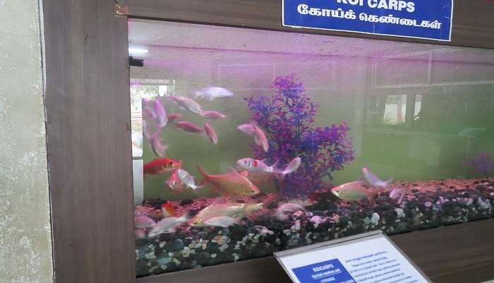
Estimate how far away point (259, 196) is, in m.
1.74
